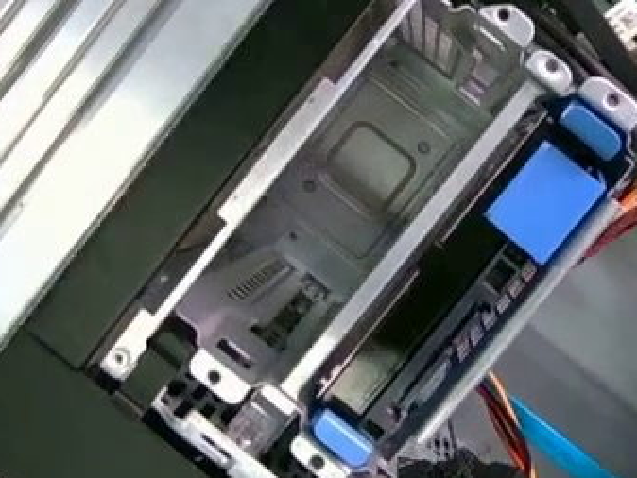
How far away from the viewer does pixel (x=118, y=335) sit? About 7.9 in
camera to pixel (x=161, y=346) distance pls About 7.8 in
closer to camera: pixel (x=611, y=55) or pixel (x=89, y=375)? Pixel (x=89, y=375)
For this image, determine the depth of pixel (x=586, y=426). About 13.9 in
